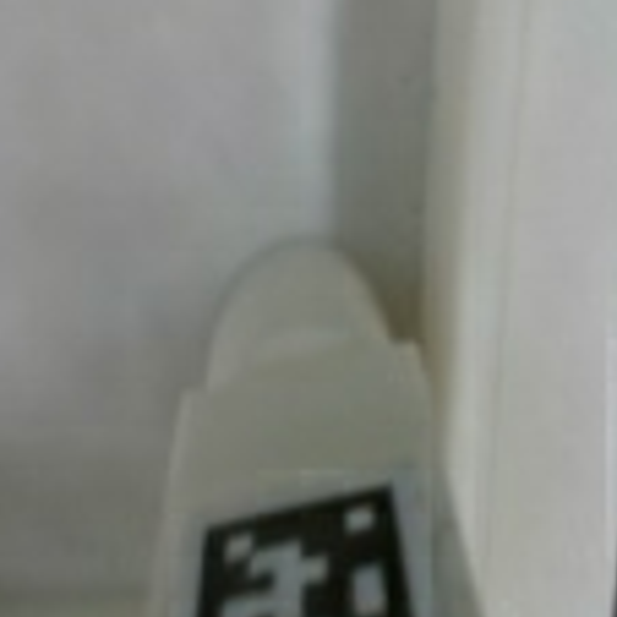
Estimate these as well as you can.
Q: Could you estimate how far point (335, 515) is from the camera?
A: About 9.0 centimetres
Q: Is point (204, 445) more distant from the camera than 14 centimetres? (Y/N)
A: N
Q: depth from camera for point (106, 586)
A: About 14.5 centimetres
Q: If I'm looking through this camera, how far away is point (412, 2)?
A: About 13.4 centimetres
